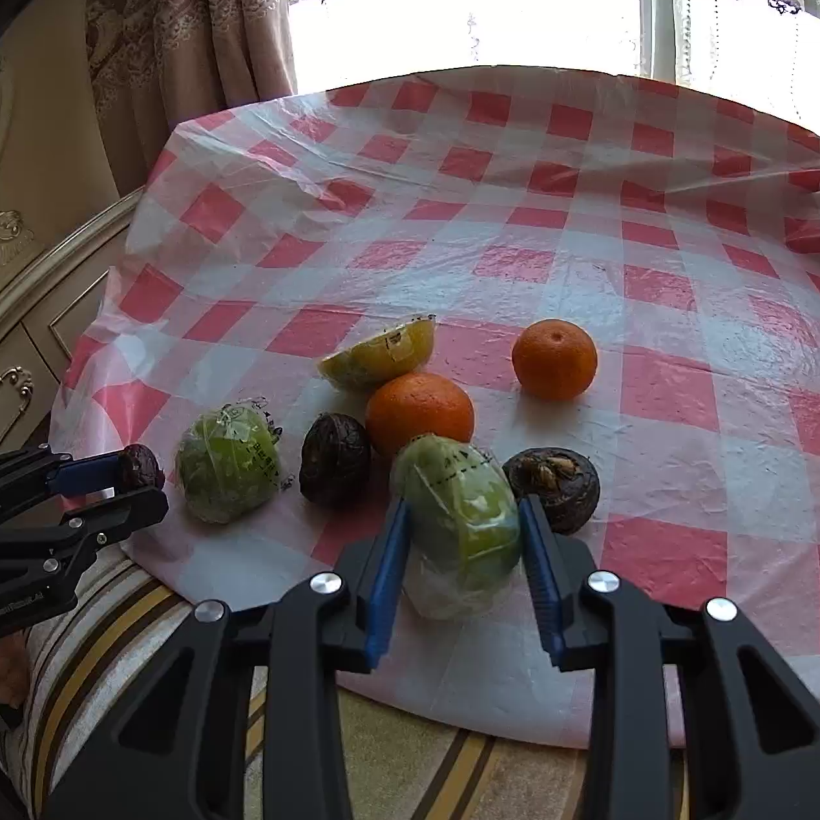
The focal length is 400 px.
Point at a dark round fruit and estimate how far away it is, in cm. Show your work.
Pixel: (563, 479)
Edge pixels: (521, 452), (592, 514)
Size in pixels = √((592 − 521)² + (514 − 452)²) = 94 px
Physical size ≈ 3.6 cm
Distance from the camera = focal length × physical size / size in pixels = 400 × 3.6 / 94 = 15.3 cm
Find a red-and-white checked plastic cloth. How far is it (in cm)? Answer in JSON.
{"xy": [778, 420], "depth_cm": 17.6}
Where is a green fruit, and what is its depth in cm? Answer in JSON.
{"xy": [226, 462], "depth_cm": 15.1}
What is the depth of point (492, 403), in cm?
20.0
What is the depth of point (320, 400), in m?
0.21
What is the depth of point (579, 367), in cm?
17.7
